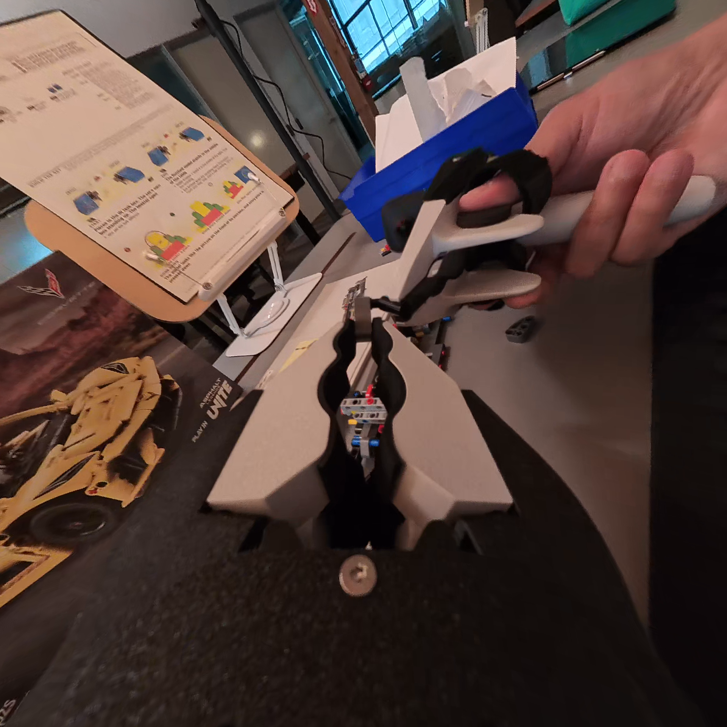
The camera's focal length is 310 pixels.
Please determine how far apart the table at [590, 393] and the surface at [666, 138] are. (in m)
Measured point to point, the table at [590, 393] and the surface at [666, 138] are 0.13 m apart.
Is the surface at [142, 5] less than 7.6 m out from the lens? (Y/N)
Y
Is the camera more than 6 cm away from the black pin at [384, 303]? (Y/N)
Y
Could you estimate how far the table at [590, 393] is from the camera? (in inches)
The range from the camera to the table at [590, 393] is 7 in.
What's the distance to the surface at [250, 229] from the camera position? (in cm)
Looking through the camera, the surface at [250, 229] is about 51 cm away.
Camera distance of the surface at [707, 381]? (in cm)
In camera coordinates, the surface at [707, 381] has a depth of 14 cm.
